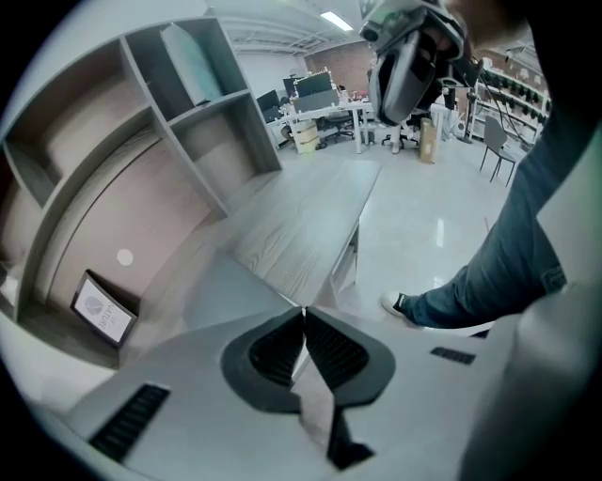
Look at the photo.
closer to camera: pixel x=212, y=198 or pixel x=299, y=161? Pixel x=212, y=198
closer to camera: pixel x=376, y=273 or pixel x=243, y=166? Pixel x=243, y=166
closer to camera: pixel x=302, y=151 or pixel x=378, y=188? Pixel x=378, y=188
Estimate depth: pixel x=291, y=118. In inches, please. 83.0 inches
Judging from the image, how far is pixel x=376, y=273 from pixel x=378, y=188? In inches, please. 39.1 inches
